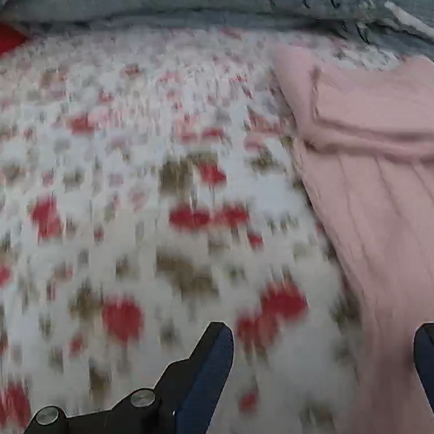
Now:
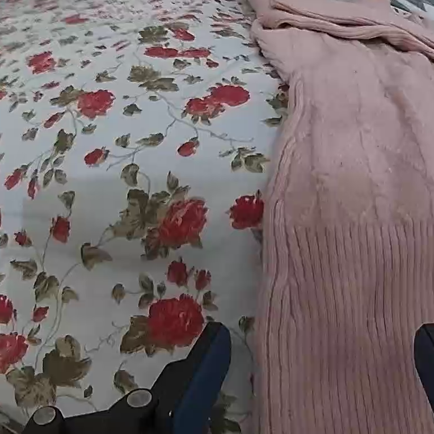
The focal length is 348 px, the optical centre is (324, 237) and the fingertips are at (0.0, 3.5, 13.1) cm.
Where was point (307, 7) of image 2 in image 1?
[356, 117]
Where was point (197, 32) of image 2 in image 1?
[229, 166]
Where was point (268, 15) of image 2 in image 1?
[312, 131]
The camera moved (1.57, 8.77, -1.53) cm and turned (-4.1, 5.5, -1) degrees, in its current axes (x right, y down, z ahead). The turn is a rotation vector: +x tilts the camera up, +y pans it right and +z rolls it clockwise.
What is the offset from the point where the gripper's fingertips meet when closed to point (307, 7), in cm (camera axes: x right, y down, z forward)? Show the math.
In image 1: (356, 117)
Lens distortion: too large to triangulate
Depth ≈ 23.2 cm
Right of the camera ≈ -1.4 cm
Down from the camera ≈ -18.3 cm
From the fingertips = (right, down, depth) - fingertips = (-1.4, -18.3, 23.2) - (0.0, 3.5, 13.1) = (-1.4, -21.8, 10.1) cm
Between the fingers? no
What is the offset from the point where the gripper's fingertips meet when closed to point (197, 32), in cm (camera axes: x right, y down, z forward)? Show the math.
In image 1: (229, 166)
Lens distortion: too large to triangulate
Depth ≈ 20.2 cm
Right of the camera ≈ -8.9 cm
Down from the camera ≈ -14.4 cm
From the fingertips = (right, down, depth) - fingertips = (-8.9, -14.4, 20.2) - (0.0, 3.5, 13.1) = (-8.9, -17.9, 7.1) cm
Between the fingers? no
